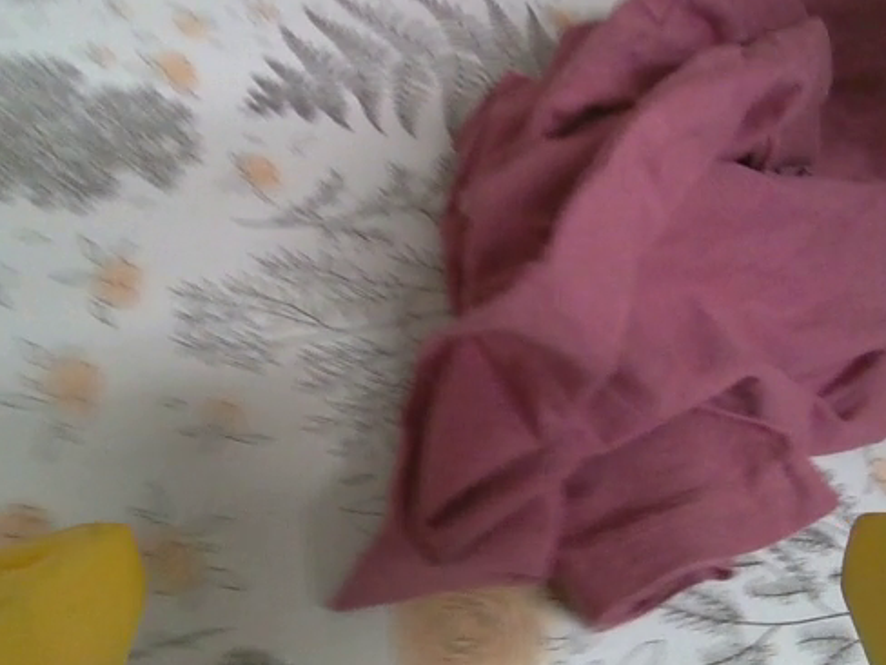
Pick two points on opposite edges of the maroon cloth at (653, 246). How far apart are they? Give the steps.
Real size ≈ 18.0 cm
Opposite edges: (498, 86), (850, 448)
Apparent size = sqrt((850 - 498)^2 + (448 - 86)^2) = 505 px
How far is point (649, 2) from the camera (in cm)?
22.9
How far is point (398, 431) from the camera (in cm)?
21.0
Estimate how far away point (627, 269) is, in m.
0.182
